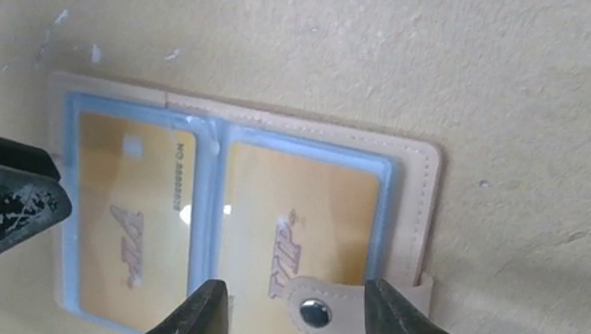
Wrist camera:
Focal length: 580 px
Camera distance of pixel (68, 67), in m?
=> About 0.235m.
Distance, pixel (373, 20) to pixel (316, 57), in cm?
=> Close to 2.1cm.
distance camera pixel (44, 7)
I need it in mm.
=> It's roughly 236mm from the lens.
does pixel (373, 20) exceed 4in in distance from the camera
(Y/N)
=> Y
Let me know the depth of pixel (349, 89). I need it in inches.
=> I'd estimate 7.2in.
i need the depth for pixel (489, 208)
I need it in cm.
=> The camera is 16.9cm from pixel (489, 208).
